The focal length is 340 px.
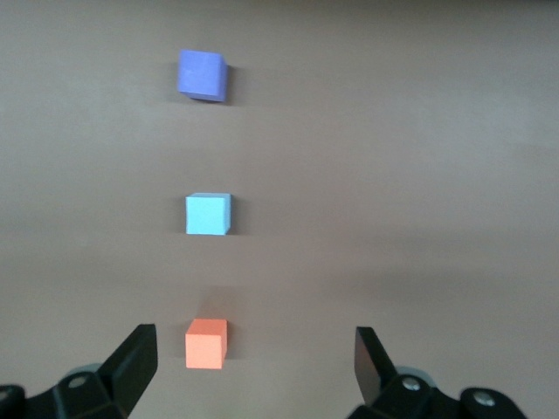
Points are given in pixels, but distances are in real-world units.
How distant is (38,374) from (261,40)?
2.429 ft

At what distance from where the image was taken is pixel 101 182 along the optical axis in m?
0.585

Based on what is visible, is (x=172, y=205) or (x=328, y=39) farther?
(x=172, y=205)

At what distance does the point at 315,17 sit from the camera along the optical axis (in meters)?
0.542

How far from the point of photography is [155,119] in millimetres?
567

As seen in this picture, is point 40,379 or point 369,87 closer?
point 369,87

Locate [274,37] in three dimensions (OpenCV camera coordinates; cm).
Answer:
(-1.1, -28.3, 54.6)

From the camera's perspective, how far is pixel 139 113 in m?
0.565

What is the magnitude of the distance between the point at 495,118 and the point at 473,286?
30.3 centimetres

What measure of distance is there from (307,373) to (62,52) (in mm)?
710

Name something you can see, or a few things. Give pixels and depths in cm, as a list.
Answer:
- orange block [206, 343]: 57.4 cm
- blue block [208, 215]: 53.1 cm
- purple block [203, 73]: 50.0 cm

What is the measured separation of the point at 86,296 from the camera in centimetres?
62.0

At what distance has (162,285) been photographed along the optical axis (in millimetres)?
618

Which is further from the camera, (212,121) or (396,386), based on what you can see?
(212,121)

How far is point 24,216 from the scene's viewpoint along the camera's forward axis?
1.946 feet

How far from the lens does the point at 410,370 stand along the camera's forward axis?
63.3 cm

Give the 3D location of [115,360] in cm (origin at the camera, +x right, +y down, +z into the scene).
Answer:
(-6.2, 5.6, 12.6)

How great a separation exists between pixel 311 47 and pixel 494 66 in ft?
1.008
